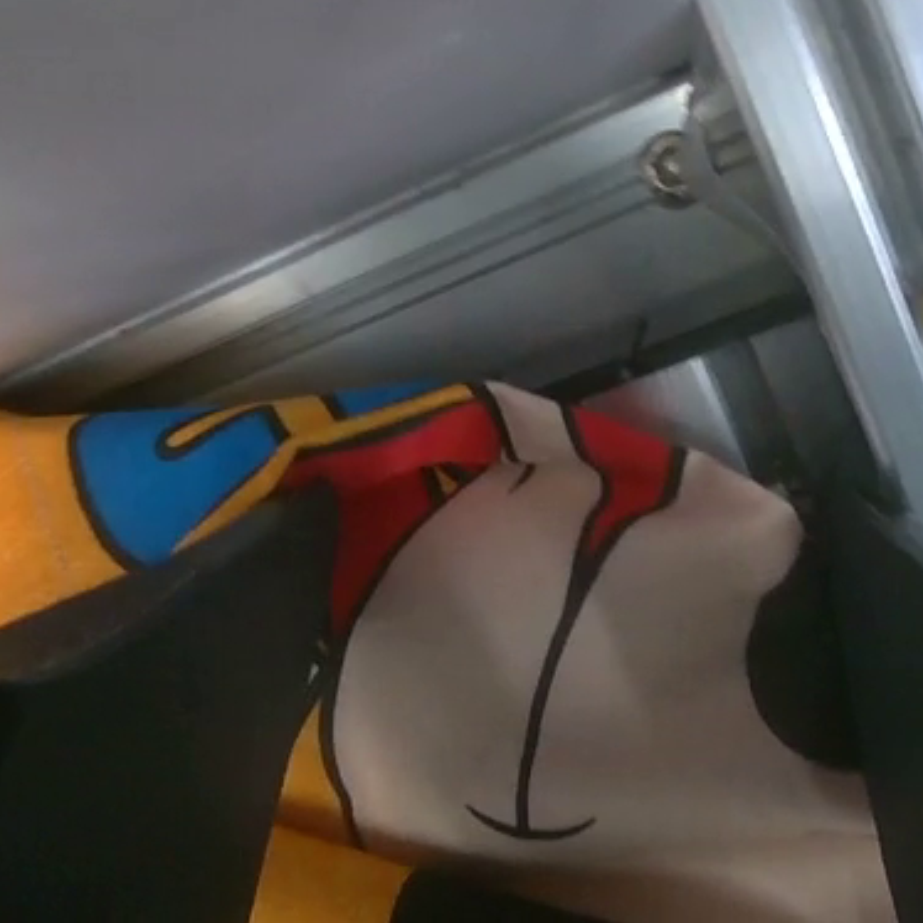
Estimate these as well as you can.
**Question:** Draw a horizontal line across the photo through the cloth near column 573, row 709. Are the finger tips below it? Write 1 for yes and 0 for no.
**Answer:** 0

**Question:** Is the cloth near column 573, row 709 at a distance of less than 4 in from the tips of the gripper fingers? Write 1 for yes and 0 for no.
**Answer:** 1

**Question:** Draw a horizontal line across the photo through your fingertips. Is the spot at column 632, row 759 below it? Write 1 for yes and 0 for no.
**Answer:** 1

